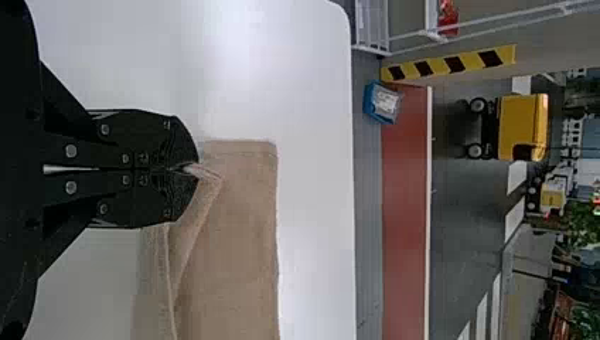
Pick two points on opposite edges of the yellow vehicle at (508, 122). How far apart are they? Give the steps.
Actual size ≈ 70.8 cm
Edges: (507, 158), (509, 94)
Size in the image = √((509 − 507)² + (158 − 94)²) = 64 px
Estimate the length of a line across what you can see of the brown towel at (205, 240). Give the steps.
Actual size ≈ 18.0 cm
Edges: (143, 240), (275, 240)
Size in the image = 275 − 143 = 132 px
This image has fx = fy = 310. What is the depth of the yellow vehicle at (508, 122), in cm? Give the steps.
Distance from the camera = focal length × actual size / size in the image = 310 × 70.8 / 64 = 342.9 cm
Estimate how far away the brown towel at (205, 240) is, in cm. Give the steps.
Distance from the camera = focal length × actual size / size in the image = 310 × 18.0 / 132 = 42.3 cm
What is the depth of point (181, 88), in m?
0.367
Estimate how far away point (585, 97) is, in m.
10.738
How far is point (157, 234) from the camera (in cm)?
34.9
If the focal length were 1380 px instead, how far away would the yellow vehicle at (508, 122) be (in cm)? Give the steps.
Distance from the camera = focal length × actual size / size in the image = 1380 × 70.8 / 64 = 1526.6 cm
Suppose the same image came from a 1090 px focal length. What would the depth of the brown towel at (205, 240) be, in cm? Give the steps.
Distance from the camera = focal length × actual size / size in the image = 1090 × 18.0 / 132 = 148.6 cm
